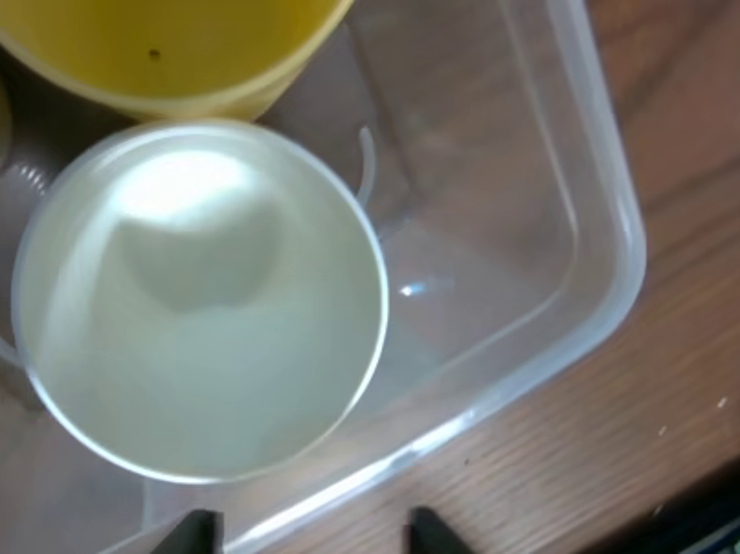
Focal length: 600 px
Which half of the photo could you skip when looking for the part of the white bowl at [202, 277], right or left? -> Right.
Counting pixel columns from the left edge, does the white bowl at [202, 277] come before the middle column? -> Yes.
